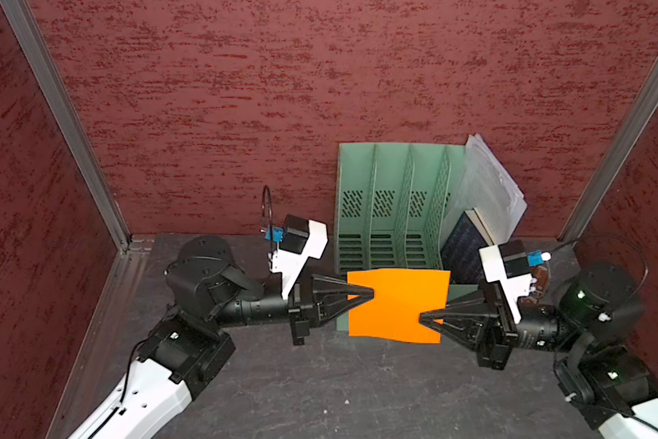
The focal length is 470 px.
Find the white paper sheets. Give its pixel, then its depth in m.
(482, 185), 1.008 m
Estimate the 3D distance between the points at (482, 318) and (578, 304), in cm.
10.0
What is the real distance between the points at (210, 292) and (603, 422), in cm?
44.2
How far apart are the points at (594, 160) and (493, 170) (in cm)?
30.9
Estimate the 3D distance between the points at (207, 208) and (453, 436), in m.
0.79
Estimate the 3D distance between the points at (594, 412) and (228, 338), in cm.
41.1
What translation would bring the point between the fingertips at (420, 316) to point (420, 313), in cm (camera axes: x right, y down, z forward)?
0.0, -0.3, -0.1
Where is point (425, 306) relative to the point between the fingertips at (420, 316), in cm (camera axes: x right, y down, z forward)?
0.5, -1.2, -0.8
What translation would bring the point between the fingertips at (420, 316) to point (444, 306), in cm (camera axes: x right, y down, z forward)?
2.6, -1.3, -1.2
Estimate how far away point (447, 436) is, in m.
0.90
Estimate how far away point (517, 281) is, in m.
0.51
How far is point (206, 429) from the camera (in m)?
0.91
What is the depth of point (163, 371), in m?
0.49
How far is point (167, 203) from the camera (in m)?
1.19
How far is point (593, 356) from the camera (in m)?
0.54
